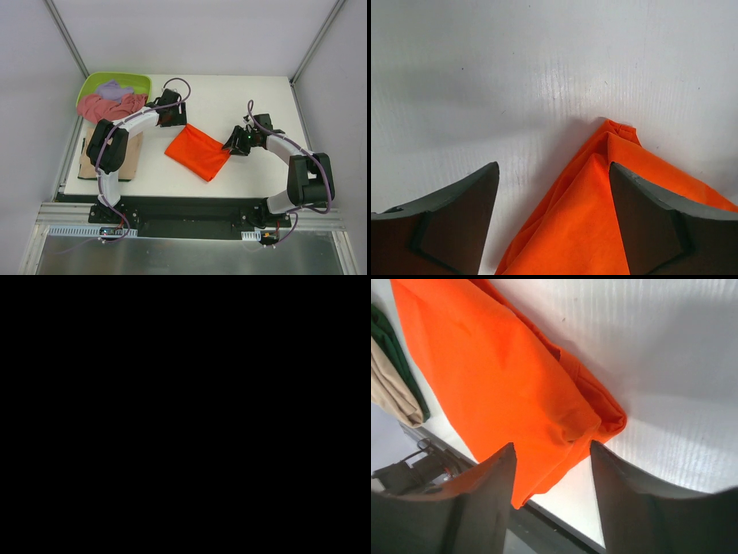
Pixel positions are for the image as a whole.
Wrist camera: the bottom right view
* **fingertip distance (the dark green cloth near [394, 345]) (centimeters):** 40.0
